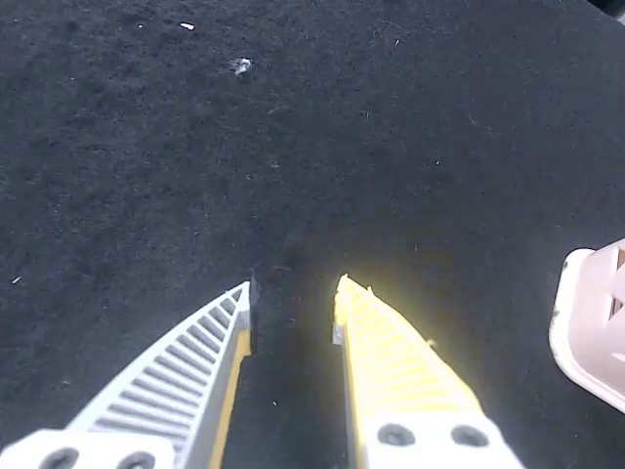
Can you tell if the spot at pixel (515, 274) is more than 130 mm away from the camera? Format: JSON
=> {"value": true}
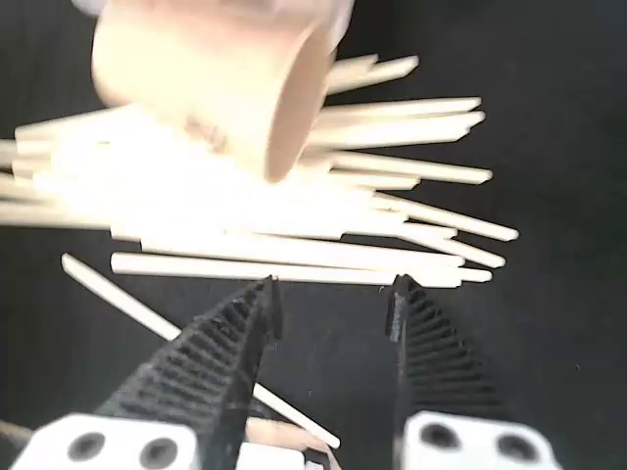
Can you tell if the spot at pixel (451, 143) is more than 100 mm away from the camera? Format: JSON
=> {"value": true}
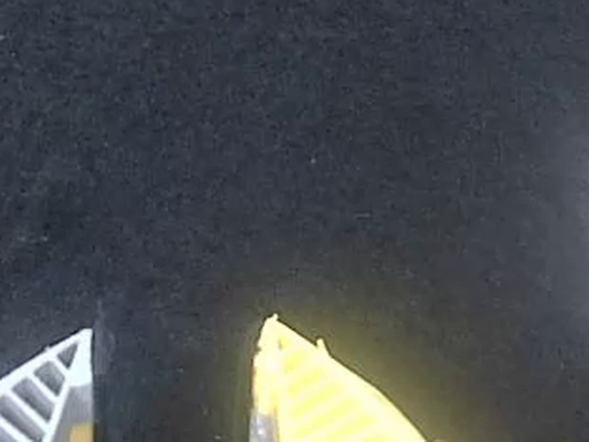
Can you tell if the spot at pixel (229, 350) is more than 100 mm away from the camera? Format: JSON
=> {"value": true}
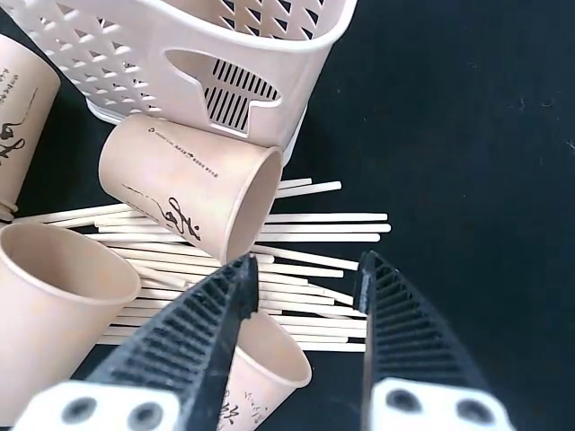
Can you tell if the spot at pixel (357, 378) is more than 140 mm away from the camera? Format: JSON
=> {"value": true}
